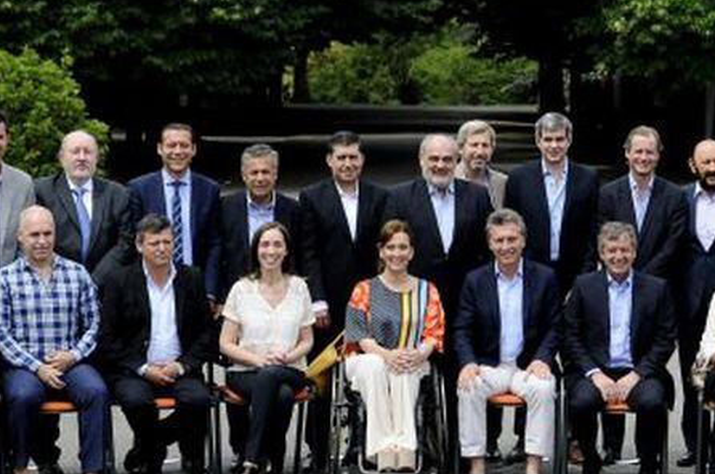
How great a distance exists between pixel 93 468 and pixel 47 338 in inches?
30.5

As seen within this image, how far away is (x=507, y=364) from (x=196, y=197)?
2268 mm

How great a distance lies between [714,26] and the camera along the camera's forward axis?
37622mm

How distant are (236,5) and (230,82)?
62.4 inches

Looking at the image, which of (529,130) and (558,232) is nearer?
(558,232)

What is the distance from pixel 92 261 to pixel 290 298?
1.32 meters

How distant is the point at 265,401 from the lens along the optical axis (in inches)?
490

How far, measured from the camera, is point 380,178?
41.6m

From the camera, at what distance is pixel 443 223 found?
43.9 ft

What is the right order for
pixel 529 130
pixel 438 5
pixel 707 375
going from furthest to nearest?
pixel 529 130
pixel 438 5
pixel 707 375

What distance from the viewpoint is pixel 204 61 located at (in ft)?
123

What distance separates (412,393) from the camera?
484 inches

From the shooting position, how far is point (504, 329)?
1280 centimetres

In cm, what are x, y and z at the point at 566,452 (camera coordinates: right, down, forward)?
(117, 121, 1271)

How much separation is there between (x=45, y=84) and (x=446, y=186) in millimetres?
16796

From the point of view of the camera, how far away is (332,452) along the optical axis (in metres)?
13.0

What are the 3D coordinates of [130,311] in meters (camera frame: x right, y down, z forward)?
(-1.26, 0.41, 12.70)

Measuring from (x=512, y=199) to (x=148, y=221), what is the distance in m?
2.32

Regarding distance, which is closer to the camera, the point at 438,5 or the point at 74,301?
the point at 74,301

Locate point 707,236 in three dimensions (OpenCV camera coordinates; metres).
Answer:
(2.11, 0.00, 13.55)

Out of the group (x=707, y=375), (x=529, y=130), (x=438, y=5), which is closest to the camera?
(x=707, y=375)

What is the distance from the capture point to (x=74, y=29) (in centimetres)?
3605

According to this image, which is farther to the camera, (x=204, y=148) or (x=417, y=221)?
(x=204, y=148)
